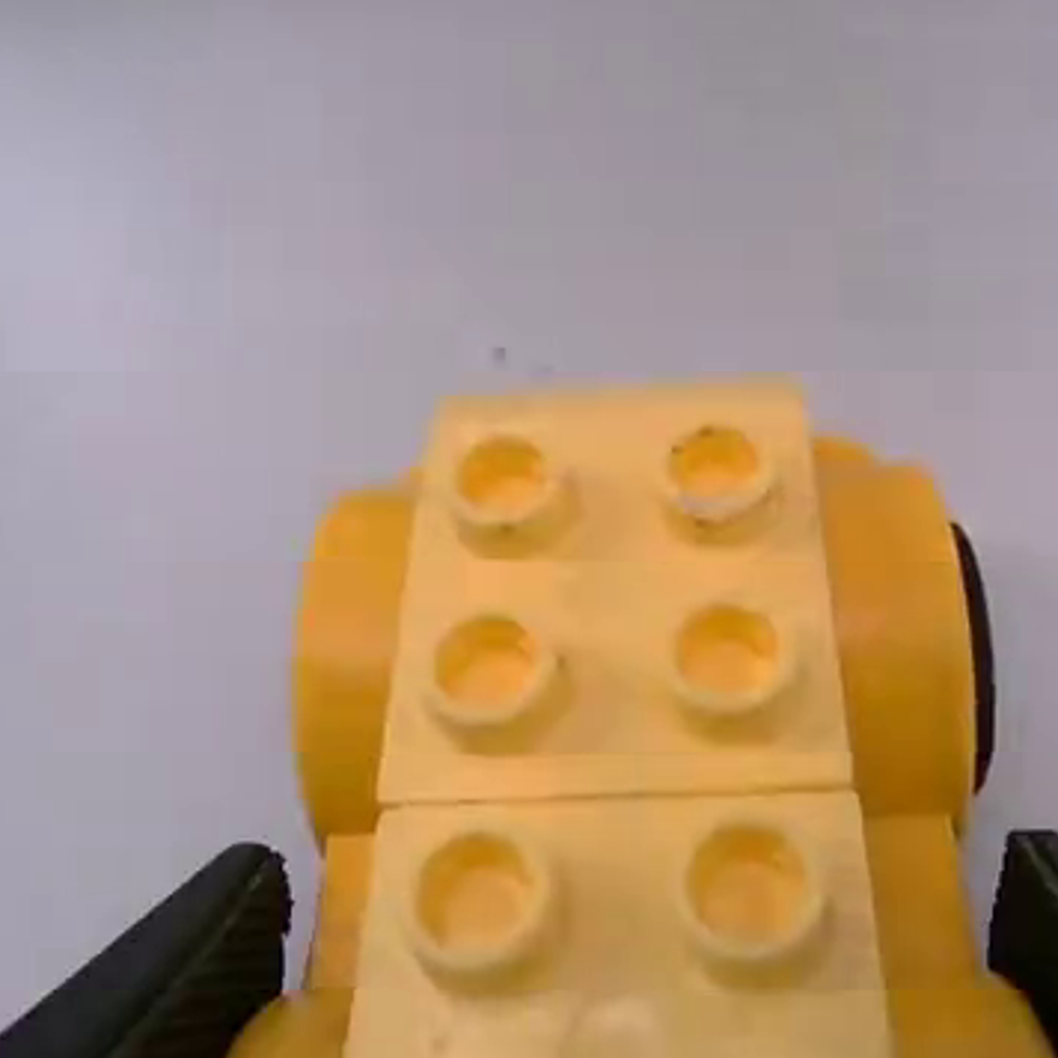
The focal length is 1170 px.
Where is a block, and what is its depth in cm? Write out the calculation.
Pixel: (625, 988)
Edge pixels: (358, 985), (881, 985)
Apparent size = 881 - 358 = 523 px
Actual size ~ 3.2 cm
Depth = focal length * actual size / apparent size = 1170 * 3.2 / 523 = 7.2 cm
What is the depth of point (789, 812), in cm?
7.7
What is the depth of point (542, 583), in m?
0.090
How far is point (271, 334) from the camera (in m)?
0.169
